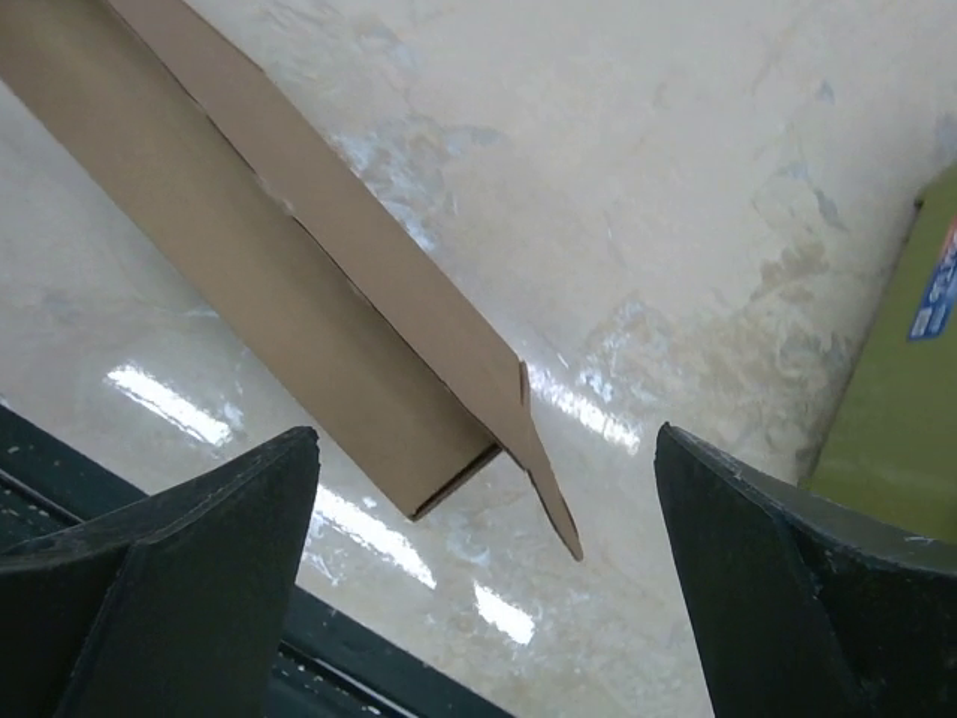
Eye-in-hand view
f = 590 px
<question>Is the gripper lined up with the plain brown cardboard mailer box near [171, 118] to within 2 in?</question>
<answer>Nope.</answer>
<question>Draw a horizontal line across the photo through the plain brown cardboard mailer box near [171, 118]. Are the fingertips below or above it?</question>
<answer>Below.</answer>
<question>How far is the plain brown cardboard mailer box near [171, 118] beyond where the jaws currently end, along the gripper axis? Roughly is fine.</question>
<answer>Approximately 13 cm.</answer>
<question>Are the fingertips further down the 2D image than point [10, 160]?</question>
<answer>Yep.</answer>
